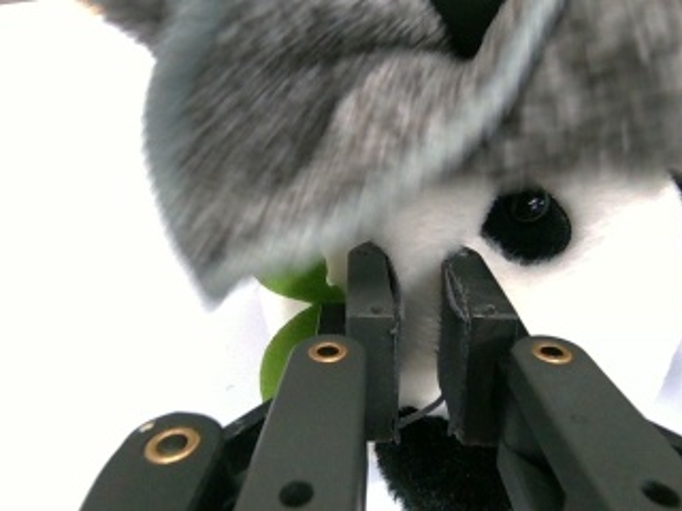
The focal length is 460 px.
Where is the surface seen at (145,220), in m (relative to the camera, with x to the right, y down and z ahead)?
(-0.092, -0.017, 0.225)

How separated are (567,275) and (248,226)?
0.255 ft

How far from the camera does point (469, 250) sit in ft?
0.331

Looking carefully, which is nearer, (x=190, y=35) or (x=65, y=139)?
(x=190, y=35)

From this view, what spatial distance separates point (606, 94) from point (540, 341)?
49 mm

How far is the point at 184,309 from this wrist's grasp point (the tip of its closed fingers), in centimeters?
12.0

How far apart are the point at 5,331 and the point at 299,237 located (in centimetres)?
15.0

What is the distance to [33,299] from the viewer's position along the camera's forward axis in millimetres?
192

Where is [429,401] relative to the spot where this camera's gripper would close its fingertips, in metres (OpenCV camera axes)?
(0.006, 0.030, 0.004)

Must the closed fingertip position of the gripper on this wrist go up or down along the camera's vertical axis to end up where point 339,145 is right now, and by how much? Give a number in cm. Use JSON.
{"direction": "up", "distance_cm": 3.1}

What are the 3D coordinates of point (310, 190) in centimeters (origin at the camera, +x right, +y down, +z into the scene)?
(-0.6, -1.4, 9.8)

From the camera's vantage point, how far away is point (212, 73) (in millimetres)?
91

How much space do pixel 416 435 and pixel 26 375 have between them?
0.144 metres

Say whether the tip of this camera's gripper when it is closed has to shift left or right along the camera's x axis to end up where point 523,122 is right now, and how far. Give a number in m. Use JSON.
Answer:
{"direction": "right", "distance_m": 0.020}

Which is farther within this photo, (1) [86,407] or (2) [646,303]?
(1) [86,407]

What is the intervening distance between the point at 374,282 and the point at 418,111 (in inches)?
1.45

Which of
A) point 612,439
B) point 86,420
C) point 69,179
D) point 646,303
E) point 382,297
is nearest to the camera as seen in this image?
point 612,439

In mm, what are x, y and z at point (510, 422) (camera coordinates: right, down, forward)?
(27, 27, 72)

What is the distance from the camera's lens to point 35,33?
11.74 inches

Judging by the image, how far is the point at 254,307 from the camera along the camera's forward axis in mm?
205

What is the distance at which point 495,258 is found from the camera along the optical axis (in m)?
0.104

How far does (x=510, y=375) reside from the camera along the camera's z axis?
0.070 meters

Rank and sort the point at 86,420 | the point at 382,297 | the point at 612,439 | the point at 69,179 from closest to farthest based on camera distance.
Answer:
the point at 612,439 < the point at 382,297 < the point at 86,420 < the point at 69,179

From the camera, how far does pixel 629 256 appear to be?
11.4cm

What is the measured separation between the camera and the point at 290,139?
0.099 metres

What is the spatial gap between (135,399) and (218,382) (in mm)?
29

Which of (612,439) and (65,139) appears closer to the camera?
(612,439)
